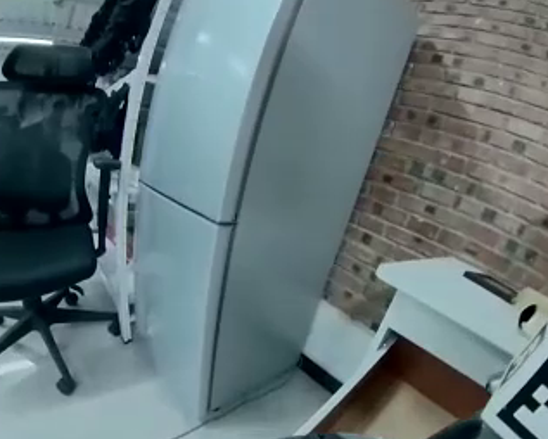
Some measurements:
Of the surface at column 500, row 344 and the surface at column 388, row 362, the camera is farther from the surface at column 388, row 362.
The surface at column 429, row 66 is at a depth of eighty-one centimetres.
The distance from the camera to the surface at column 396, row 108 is eighty-eight centimetres.
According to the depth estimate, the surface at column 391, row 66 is seventy-six centimetres from the camera.
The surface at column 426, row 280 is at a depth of thirty-two centimetres.
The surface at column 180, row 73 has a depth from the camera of seventy centimetres.
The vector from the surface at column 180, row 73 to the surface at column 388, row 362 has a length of eighty-six centimetres.
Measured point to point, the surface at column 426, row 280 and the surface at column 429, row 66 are eighty-six centimetres apart.
